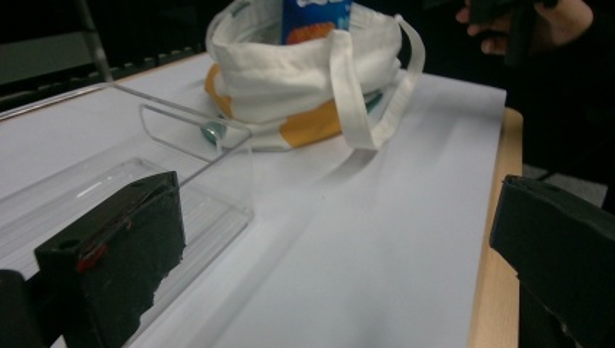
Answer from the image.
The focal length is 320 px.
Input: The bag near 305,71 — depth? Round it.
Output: 30 cm
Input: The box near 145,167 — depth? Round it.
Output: 30 cm
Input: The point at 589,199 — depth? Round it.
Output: 127 cm
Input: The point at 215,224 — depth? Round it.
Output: 21 cm
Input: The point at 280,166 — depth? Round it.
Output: 32 cm
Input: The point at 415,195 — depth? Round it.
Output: 29 cm
